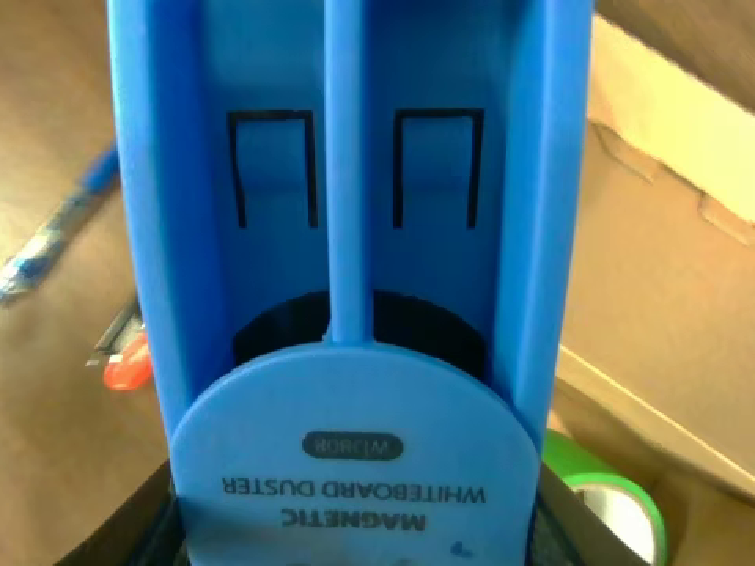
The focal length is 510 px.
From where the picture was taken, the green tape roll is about 22.1 cm away.
